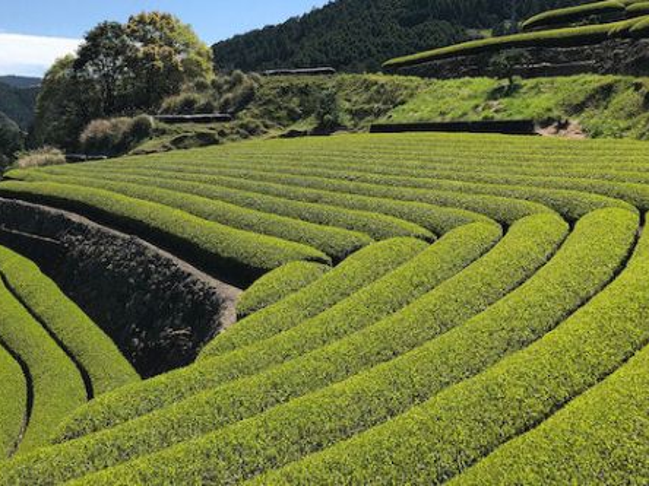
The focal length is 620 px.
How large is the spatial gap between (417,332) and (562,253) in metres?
4.74

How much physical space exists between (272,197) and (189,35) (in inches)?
2022

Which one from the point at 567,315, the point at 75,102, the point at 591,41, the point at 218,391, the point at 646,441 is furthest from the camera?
the point at 75,102

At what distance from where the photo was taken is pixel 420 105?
44.6 meters

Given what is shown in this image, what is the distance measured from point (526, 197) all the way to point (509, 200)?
31.5 inches

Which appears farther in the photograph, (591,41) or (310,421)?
(591,41)

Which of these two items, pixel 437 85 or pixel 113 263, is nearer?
pixel 113 263

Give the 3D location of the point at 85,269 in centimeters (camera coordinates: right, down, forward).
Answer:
(-864, 95, 2168)

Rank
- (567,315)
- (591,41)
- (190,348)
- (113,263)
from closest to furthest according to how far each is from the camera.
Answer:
(567,315)
(190,348)
(113,263)
(591,41)

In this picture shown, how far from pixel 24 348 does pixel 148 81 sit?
52.8 meters

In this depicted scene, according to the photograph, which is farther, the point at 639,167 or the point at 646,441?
the point at 639,167

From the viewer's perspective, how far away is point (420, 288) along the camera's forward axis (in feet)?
46.0

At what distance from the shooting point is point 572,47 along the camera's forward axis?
42365 millimetres

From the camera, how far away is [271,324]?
13155mm

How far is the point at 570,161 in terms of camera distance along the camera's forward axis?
24.9m

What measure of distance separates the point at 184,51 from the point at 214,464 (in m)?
66.9

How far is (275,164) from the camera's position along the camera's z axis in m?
31.4

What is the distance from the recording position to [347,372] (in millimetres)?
10490

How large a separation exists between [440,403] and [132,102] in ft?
209

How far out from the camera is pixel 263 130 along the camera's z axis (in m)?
53.2

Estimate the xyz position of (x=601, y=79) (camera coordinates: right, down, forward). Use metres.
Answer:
(14.62, -8.76, 35.70)

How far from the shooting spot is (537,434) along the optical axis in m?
7.90

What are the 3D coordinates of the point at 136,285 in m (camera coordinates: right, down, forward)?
(-5.92, 1.34, 19.12)
